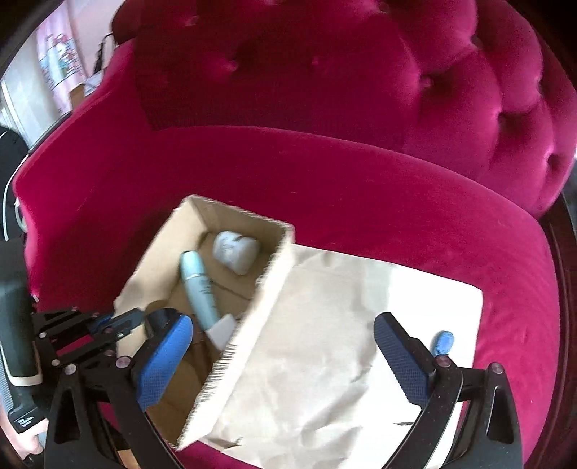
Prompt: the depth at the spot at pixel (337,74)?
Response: Roughly 28.2 centimetres

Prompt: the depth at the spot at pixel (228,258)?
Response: Roughly 21.1 centimetres

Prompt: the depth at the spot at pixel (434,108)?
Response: Roughly 26.4 centimetres

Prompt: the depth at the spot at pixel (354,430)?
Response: Roughly 14.5 centimetres

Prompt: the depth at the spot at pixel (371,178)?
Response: Roughly 29.5 centimetres

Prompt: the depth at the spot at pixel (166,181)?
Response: Roughly 32.2 centimetres

